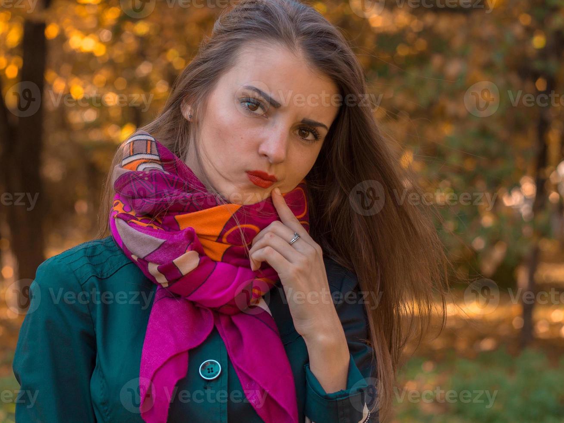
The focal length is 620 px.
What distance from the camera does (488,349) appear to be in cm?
748

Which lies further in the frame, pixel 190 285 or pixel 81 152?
pixel 81 152

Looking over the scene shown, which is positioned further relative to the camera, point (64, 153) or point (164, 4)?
point (64, 153)

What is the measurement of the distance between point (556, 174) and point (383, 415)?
5.91 meters

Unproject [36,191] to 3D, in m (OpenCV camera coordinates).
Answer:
(-3.06, -0.24, 7.79)

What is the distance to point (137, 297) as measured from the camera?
5.86ft

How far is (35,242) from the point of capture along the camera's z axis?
7.68m

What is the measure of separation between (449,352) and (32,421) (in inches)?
258

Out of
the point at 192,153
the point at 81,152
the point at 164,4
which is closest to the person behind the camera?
the point at 192,153

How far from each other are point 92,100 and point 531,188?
502 cm

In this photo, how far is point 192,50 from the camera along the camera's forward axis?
6.36 meters

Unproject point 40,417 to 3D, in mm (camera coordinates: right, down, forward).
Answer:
(-605, 517, 1568)

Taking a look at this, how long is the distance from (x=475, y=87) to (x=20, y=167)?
539 cm

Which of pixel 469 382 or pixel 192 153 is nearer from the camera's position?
pixel 192 153

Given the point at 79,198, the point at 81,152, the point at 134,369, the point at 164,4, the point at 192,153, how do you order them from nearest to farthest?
the point at 134,369, the point at 192,153, the point at 164,4, the point at 81,152, the point at 79,198

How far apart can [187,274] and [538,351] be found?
6.54m

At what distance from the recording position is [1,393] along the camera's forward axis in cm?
503

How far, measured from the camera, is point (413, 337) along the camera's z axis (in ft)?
8.72

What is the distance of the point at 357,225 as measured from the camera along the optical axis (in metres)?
2.25

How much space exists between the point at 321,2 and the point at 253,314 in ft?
13.4

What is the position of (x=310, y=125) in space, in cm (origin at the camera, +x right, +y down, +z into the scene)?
(8, -26, 188)

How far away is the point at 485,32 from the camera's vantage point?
5706mm

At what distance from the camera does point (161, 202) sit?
1.78 metres
